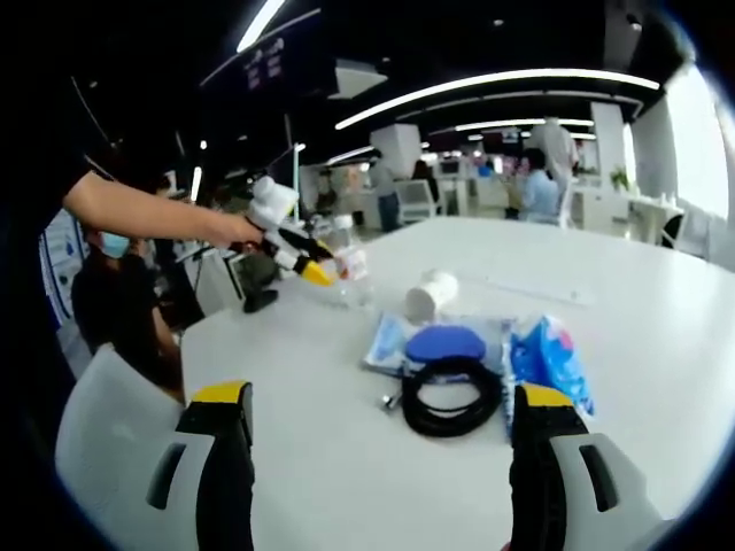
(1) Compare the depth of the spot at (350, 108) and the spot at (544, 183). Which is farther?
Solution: The spot at (350, 108)
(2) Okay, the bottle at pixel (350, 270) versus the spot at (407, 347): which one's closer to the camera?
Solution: The spot at (407, 347)
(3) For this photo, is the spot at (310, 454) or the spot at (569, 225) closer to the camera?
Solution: The spot at (310, 454)
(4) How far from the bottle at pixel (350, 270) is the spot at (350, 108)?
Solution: 5.34 meters
